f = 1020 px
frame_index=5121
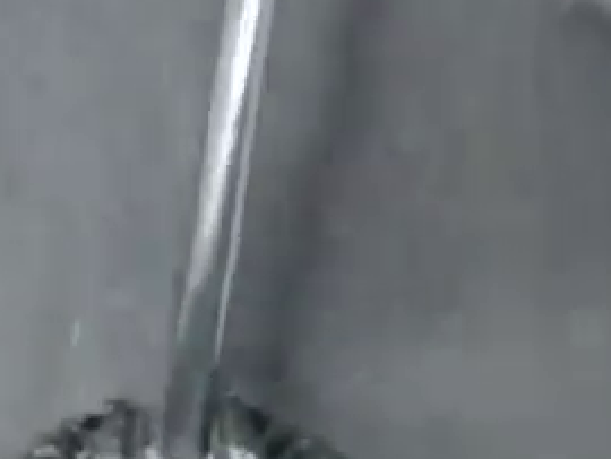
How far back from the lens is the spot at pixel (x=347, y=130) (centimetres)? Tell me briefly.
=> Maybe 13.1 cm.
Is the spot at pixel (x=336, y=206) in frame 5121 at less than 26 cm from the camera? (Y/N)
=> Y.
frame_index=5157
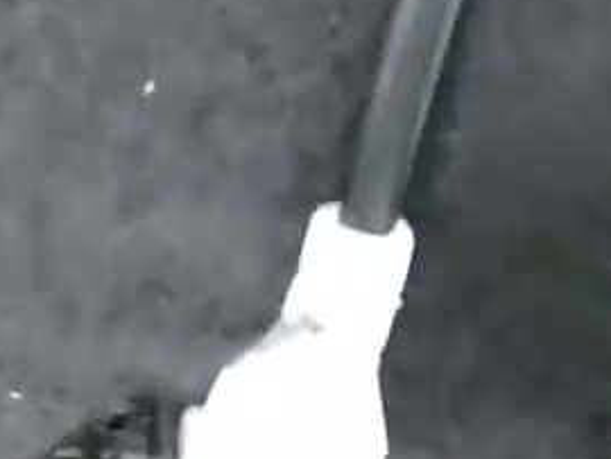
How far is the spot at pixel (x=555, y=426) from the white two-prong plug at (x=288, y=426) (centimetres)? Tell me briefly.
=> About 3.2 cm, straight-line.
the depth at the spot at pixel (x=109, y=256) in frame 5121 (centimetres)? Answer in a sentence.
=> It's 14.0 cm away.
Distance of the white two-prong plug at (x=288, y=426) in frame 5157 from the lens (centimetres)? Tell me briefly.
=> Around 11.2 cm.
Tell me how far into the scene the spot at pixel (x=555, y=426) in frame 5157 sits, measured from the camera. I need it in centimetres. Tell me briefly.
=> Looks like 12.0 cm.
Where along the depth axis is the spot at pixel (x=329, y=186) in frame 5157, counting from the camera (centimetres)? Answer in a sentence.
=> I'd say 10.3 cm.
